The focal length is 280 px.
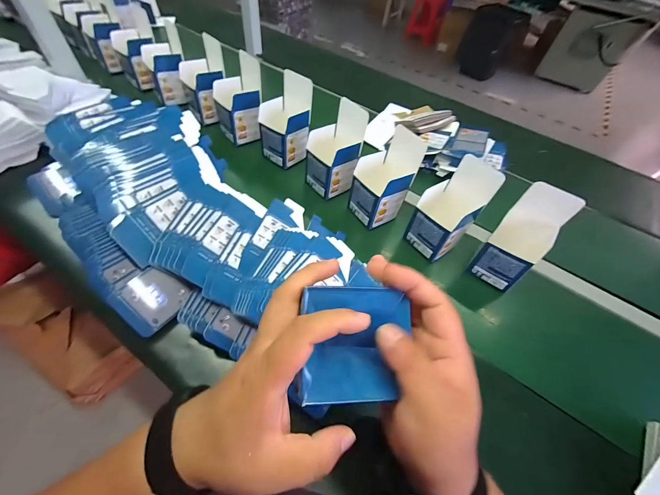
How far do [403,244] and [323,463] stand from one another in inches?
18.78

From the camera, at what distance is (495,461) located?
1.332 ft

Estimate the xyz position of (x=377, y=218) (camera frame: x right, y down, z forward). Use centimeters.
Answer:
(9.8, -5.9, 58.0)

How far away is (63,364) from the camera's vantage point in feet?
2.94

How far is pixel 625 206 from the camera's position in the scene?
0.78 metres

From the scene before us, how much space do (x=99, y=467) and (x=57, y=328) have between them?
98.5 cm

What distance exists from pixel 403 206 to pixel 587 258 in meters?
0.57

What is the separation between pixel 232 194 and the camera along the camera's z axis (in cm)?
50.8

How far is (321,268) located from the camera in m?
0.22

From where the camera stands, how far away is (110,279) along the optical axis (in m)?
0.42

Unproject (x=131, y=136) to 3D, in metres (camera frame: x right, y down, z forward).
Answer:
(-0.362, -0.202, 0.515)

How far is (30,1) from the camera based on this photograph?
54.9cm

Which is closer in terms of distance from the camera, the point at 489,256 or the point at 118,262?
the point at 118,262

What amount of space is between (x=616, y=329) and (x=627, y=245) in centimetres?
31.9

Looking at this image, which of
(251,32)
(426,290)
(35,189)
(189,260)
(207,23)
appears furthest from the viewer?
(207,23)

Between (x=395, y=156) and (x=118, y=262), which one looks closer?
(x=118, y=262)

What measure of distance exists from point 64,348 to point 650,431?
140.3 centimetres

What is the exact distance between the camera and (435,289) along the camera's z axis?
205 mm

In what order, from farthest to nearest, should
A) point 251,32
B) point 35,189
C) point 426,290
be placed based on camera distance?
1. point 251,32
2. point 35,189
3. point 426,290

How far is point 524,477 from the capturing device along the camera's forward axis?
385 millimetres

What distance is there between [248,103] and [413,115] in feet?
1.63

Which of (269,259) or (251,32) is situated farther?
(251,32)

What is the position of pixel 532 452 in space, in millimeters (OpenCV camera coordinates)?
(284, 287, 396)
